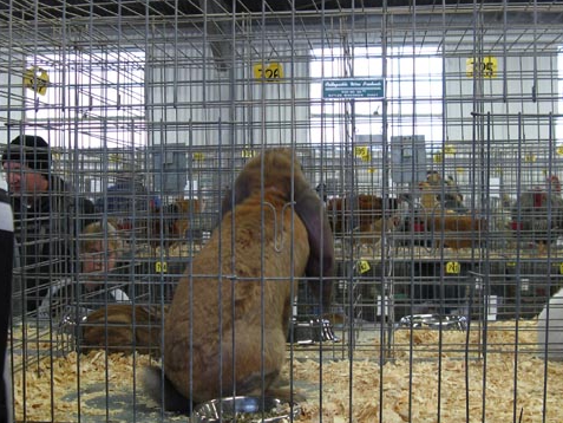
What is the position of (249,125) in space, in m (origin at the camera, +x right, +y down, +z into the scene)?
(-0.15, -0.39, 2.80)

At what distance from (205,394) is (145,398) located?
0.37 m

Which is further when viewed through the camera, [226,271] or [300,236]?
[300,236]

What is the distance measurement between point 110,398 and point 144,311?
1.02m

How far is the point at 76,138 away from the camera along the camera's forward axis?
7.85 feet

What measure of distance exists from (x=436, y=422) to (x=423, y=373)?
34.4 inches

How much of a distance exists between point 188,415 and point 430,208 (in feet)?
11.5

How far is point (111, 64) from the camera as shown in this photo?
385 centimetres

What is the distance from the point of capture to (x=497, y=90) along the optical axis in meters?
11.2

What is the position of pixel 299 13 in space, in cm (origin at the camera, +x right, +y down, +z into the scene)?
(9, -102, 321)

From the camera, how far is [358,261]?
4.29 m

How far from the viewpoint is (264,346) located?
284cm

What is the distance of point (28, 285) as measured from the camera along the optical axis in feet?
14.2

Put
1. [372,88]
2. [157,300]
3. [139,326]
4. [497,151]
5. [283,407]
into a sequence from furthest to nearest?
[497,151] > [157,300] > [139,326] > [283,407] > [372,88]

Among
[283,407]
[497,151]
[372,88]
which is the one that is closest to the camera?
[372,88]

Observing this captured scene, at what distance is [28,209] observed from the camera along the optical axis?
13.8ft

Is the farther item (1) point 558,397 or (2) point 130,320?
(2) point 130,320

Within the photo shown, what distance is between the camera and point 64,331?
3.61 meters

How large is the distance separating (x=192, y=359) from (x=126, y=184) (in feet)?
9.26

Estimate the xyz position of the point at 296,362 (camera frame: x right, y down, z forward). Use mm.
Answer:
(92, 909, 3662)

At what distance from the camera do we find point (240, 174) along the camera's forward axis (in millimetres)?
3930

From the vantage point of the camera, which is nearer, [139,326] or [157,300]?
[139,326]

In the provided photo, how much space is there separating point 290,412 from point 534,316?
3.77 meters
